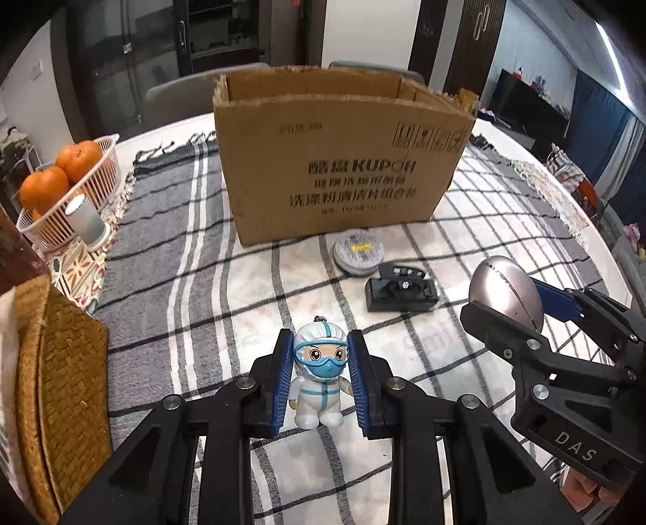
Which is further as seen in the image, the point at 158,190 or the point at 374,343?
the point at 158,190

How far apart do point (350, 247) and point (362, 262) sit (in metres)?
0.019

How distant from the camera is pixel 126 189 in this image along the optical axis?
304 millimetres

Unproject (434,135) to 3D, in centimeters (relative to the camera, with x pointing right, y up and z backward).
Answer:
(10.1, 12.3, -17.8)

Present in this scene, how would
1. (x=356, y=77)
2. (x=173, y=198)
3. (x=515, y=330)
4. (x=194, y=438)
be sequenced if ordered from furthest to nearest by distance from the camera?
(x=173, y=198) > (x=356, y=77) > (x=515, y=330) > (x=194, y=438)

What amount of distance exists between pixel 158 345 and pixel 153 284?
0.223 ft

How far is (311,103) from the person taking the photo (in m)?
0.138

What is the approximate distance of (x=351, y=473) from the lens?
142mm

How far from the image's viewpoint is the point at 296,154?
172 millimetres

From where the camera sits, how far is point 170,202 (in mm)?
285

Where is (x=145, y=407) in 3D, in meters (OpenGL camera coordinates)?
(-0.149, -0.113, -0.151)

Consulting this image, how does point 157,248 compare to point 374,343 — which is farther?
point 157,248

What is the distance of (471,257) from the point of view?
0.875ft

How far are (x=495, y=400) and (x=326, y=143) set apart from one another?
0.274m

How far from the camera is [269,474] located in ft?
0.450

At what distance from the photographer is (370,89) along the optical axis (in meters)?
0.252

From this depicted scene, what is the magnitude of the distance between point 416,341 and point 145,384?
9.70 inches

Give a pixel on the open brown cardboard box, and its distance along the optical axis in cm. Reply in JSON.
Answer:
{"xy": [343, 161], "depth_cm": 18.7}
